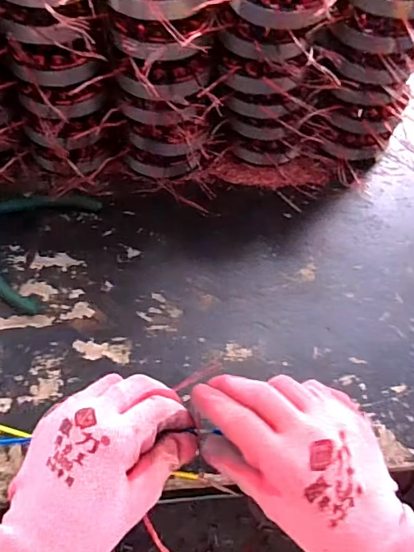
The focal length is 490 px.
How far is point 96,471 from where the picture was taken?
27.6 cm

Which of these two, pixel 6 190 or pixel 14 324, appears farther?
pixel 6 190

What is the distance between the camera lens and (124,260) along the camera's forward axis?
441mm

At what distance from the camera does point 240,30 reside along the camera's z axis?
379 mm

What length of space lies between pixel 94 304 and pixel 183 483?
0.513 feet

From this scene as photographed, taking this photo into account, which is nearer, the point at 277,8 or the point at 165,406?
the point at 165,406

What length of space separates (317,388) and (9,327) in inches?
9.72

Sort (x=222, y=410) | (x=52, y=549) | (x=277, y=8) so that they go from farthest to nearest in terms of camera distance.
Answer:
(x=277, y=8), (x=222, y=410), (x=52, y=549)

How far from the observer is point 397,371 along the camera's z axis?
1.391 feet

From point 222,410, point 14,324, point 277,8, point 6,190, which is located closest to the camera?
point 222,410

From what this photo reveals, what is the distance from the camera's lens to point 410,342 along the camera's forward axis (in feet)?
1.44

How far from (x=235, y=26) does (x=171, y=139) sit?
11.4 centimetres

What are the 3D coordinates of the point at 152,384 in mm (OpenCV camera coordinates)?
(-37, 69, 327)

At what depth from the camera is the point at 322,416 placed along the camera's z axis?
0.30 meters

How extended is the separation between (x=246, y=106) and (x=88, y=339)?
0.810 feet

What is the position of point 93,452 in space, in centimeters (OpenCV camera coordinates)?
(-6.4, 9.7, 27.9)

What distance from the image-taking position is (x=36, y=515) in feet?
0.90

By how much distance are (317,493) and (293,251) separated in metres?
0.24

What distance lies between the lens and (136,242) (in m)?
0.45

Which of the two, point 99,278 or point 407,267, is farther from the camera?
point 407,267

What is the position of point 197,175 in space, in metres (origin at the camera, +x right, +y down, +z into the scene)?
(-0.011, -0.106, 0.502)

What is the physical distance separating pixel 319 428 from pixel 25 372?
0.23m

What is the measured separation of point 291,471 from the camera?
27.9 cm
